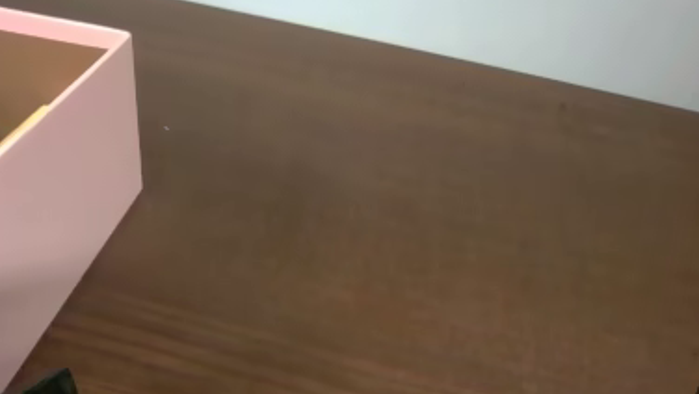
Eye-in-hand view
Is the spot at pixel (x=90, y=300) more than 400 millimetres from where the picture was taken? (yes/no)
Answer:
No
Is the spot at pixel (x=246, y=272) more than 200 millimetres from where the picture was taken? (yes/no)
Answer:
Yes
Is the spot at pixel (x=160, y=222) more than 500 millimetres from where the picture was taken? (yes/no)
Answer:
No
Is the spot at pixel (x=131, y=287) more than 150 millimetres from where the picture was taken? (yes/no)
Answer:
Yes
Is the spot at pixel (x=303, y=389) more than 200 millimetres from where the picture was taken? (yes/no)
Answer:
Yes
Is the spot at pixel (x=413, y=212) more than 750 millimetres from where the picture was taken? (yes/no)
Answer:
No
